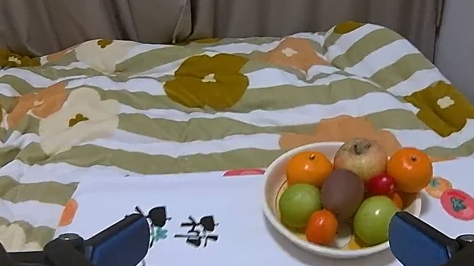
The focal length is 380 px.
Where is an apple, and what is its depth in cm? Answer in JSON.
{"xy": [361, 158], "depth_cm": 44.9}
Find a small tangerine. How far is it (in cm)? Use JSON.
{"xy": [322, 226], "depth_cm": 37.8}
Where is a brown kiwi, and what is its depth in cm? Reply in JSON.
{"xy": [342, 193], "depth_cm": 40.2}
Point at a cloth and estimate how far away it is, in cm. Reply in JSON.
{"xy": [224, 265], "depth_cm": 39.5}
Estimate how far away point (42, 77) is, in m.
1.197
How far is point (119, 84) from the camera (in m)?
1.094
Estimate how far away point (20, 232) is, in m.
0.640
